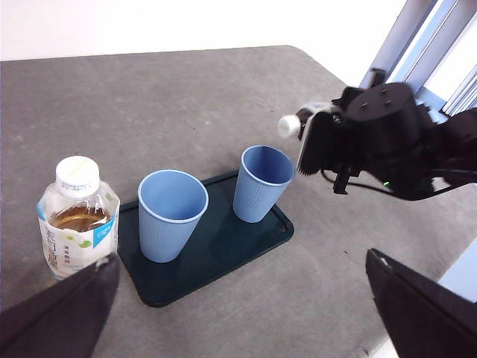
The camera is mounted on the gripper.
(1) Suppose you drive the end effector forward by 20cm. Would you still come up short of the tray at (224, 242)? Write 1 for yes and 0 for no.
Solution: 1
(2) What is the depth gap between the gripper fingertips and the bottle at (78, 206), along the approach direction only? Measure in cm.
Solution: 14.6
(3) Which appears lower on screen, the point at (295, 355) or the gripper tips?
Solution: the point at (295, 355)
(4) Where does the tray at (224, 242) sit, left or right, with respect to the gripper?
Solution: left
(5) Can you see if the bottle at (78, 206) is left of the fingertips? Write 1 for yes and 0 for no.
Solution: 1
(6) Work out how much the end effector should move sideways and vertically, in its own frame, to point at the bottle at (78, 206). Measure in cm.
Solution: left 13.6, down 4.7
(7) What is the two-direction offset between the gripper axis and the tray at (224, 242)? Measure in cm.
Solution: left 3.1, down 20.0
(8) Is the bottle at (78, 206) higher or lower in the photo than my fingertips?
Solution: higher
